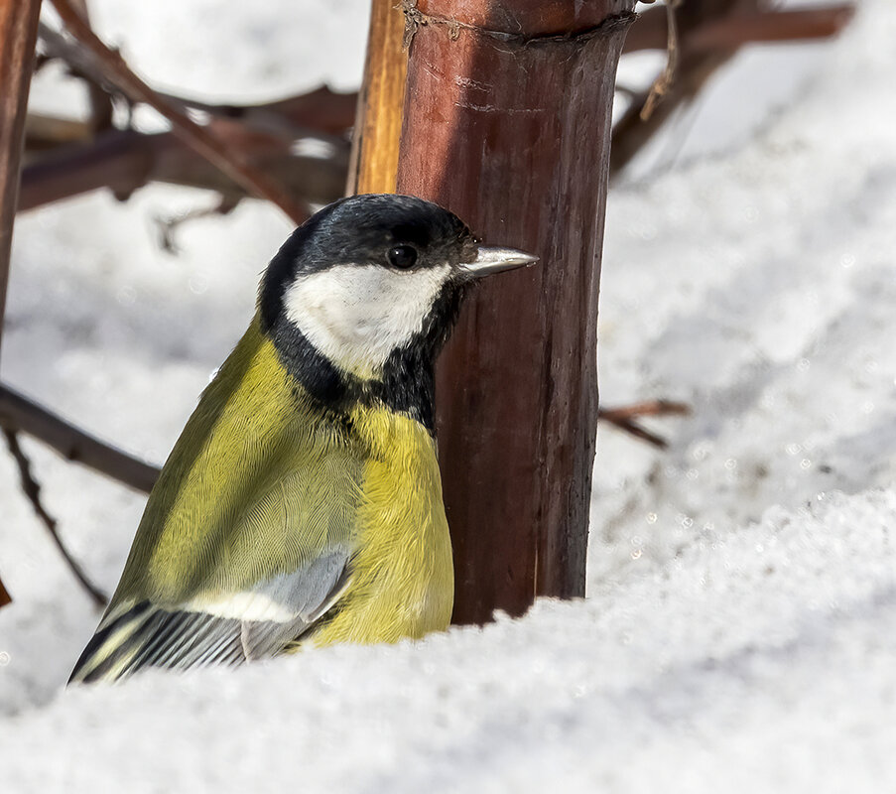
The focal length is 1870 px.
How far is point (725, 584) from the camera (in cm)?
23.9
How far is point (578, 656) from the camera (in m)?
0.222
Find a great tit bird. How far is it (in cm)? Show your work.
Position in the image: (309, 457)
Endpoints: (205, 663), (436, 206)
Span in the image = √((436 - 205)² + (663 - 206)²) = 512 px
Actual span ≈ 7.7 cm
Depth = focal length · actual span / span in the image = 1870 · 7.7 / 512 = 28.1 cm
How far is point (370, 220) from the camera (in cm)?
27.8
